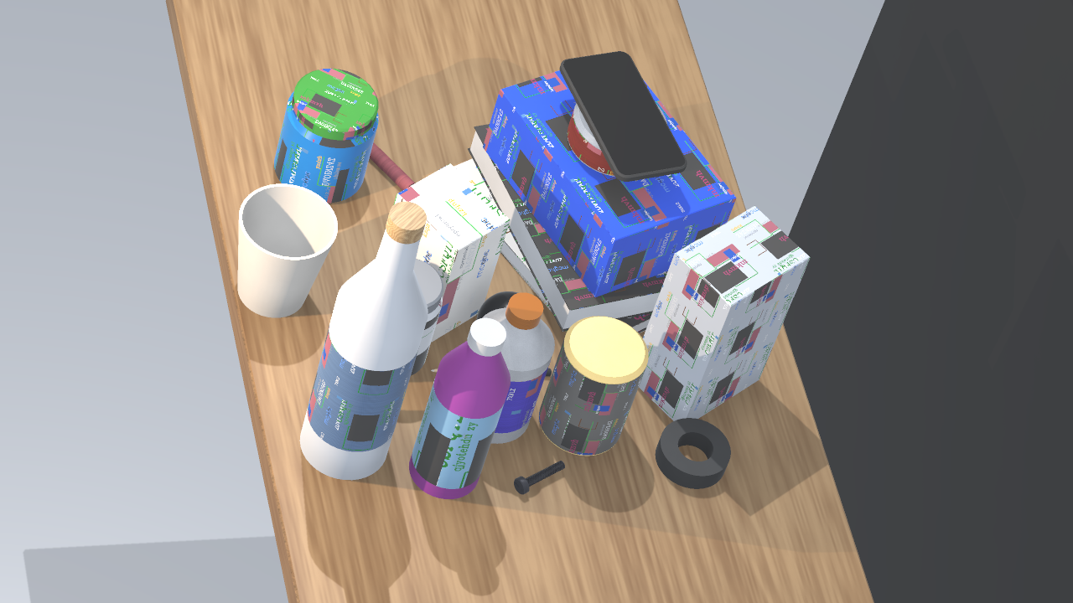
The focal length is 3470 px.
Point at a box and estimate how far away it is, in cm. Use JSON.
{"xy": [720, 314], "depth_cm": 294.8}
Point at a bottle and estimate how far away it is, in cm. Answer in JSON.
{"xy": [462, 414], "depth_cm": 286.9}
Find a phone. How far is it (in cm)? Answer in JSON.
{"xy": [623, 116], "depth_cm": 305.2}
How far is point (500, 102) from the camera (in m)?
3.108
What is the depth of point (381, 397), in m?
2.865
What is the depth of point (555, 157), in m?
3.063
